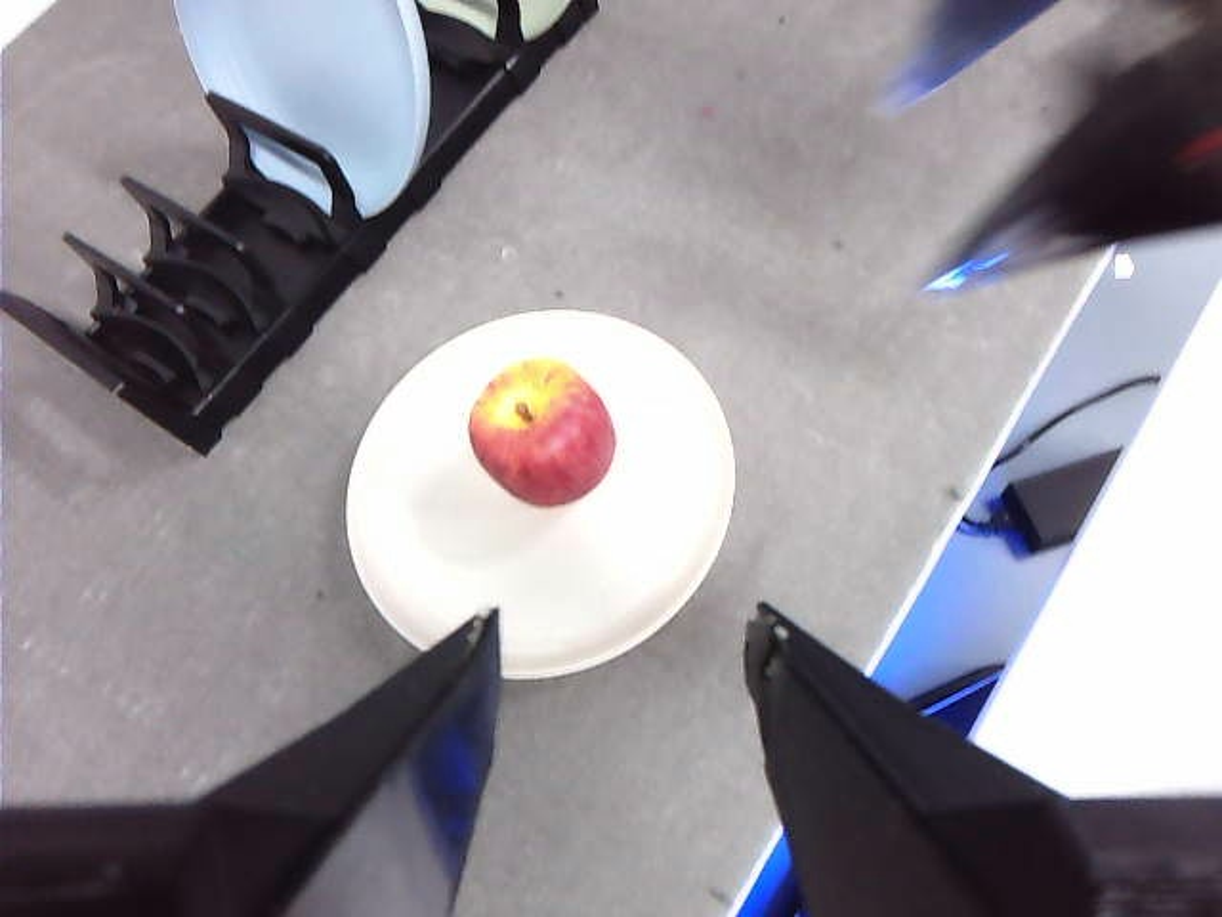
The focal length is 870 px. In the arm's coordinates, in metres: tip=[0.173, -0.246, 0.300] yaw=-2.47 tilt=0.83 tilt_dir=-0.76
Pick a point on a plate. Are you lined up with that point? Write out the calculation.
Plate: pixel (583, 577)
Spot straight below the gripper: (728, 810)
Offset right in the image ≈ -0.066 m
Offset up in the image ≈ 0.111 m
Image right, in the arm's axes = (cos(yaw), sin(yaw)) = (cos(-2.47), sin(-2.47)) = (-0.783, -0.622)
Image up, in the arm's axes = (-sin(yaw), cos(yaw)) = (0.622, -0.783)
Move = offset right × image right + offset up × image up = -0.066 × (-0.783, -0.622) + 0.111 × (0.622, -0.783) = (0.121, -0.046) m
Goal = tip + move = (0.173, -0.246) + (0.121, -0.046) = (0.294, -0.292) m
Distance to move = √(0.121² + (-0.046)²) = 0.129 m
Lined up (within 0.02 m)? 0.129 ≥ 0.02, so no
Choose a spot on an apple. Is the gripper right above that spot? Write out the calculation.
Apple: pixel (541, 428)
Spot straight below the gripper: (728, 810)
Offset right in the image ≈ -0.072 m
Offset up in the image ≈ 0.160 m
Image right, in the arm's axes = (cos(yaw), sin(yaw)) = (cos(-2.47), sin(-2.47)) = (-0.783, -0.622)
Image up, in the arm's axes = (-sin(yaw), cos(yaw)) = (0.622, -0.783)
Move = offset right × image right + offset up × image up = -0.072 × (-0.783, -0.622) + 0.160 × (0.622, -0.783) = (0.156, -0.080) m
Goal = tip + move = (0.173, -0.246) + (0.156, -0.080) = (0.329, -0.326) m
Distance to move = √(0.156² + (-0.080)²) = 0.175 m
Lined up (within 0.02 m)? 0.175 ≥ 0.02, so no
